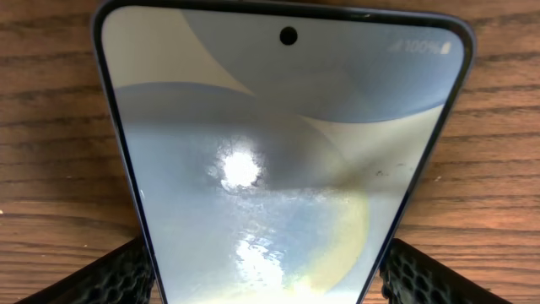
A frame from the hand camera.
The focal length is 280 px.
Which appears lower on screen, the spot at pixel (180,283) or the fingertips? the spot at pixel (180,283)
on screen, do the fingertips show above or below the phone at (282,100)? below
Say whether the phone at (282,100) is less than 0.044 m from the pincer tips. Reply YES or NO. NO
